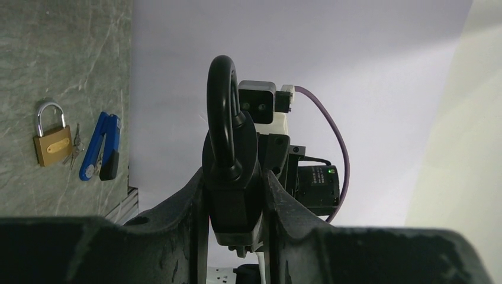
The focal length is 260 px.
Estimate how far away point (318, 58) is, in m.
0.70
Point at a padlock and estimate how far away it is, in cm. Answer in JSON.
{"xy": [52, 141], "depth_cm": 41.5}
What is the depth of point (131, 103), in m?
0.74
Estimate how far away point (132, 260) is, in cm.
4.8
